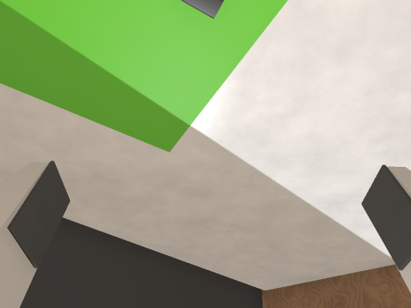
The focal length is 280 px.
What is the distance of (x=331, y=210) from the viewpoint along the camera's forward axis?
0.464m

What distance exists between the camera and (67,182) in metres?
0.452

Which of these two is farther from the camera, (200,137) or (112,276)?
(112,276)

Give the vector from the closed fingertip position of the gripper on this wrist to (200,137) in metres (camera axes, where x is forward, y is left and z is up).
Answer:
(0.262, 0.011, 0.030)

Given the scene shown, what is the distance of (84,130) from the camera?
14.01 inches

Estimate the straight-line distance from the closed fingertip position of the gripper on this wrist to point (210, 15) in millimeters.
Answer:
180

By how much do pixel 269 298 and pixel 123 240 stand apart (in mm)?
464

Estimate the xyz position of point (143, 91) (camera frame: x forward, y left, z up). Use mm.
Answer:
(302, 66, 67)

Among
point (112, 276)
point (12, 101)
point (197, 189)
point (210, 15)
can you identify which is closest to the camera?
point (210, 15)

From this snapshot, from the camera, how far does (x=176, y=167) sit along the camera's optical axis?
0.403m

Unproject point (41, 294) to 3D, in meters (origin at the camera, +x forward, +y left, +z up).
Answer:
(0.491, 0.283, -0.244)

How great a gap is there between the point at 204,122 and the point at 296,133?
11.0cm

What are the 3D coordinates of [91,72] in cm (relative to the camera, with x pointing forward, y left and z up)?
(28.8, 11.6, 8.3)

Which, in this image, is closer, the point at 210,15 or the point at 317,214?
the point at 210,15

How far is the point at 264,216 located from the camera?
49.5 centimetres

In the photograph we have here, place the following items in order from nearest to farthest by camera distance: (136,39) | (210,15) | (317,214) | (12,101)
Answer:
(210,15) → (136,39) → (12,101) → (317,214)

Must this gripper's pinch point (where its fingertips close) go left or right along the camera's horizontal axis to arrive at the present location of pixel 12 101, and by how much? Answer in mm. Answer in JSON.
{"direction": "left", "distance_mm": 226}

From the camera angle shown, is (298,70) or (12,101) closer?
(298,70)

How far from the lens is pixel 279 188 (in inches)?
16.71

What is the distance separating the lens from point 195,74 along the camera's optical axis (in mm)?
282

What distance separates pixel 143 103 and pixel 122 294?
44.6 cm

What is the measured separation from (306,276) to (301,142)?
0.510 metres

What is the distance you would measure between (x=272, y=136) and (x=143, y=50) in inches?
6.94

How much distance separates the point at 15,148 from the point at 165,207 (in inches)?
9.45

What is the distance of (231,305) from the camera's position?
2.481 ft

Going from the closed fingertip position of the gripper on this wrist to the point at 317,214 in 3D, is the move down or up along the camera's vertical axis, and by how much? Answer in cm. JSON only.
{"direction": "down", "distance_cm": 9.2}

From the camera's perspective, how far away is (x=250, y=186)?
0.426 metres
